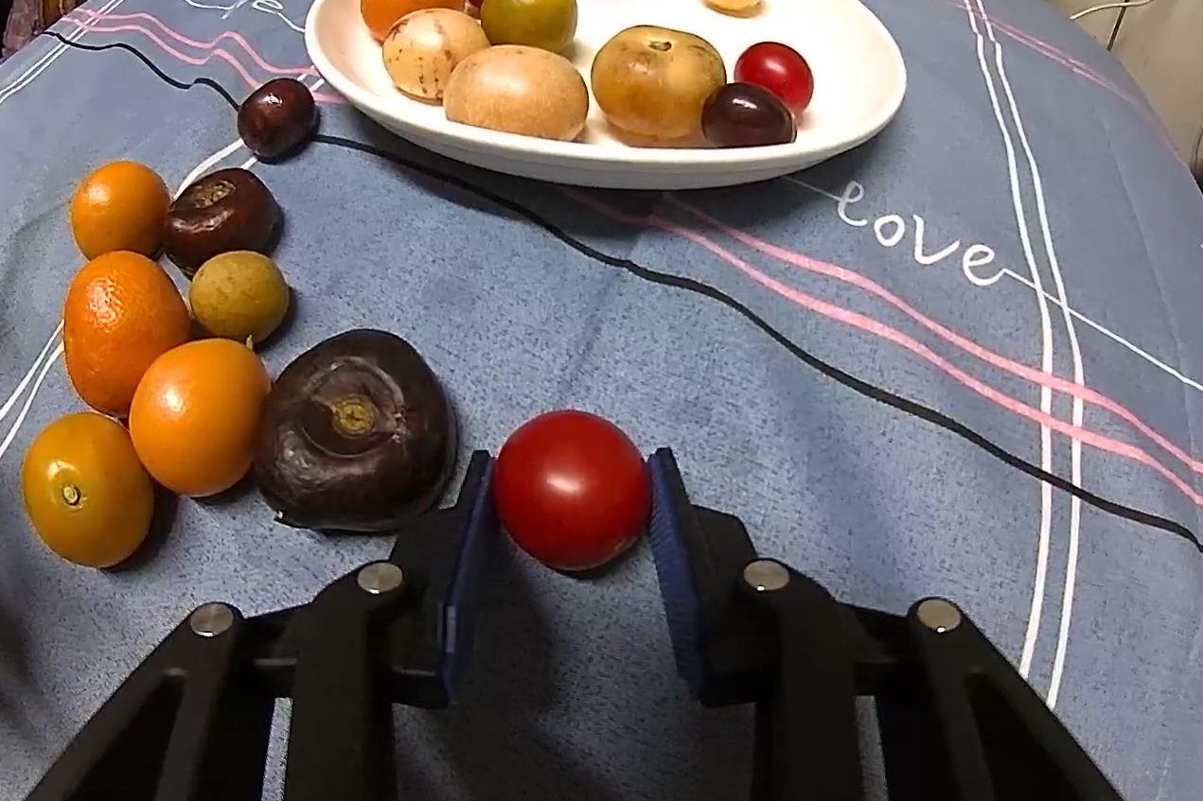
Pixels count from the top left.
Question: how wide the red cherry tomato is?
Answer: 3.1 cm.

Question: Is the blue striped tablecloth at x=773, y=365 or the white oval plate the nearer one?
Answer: The blue striped tablecloth.

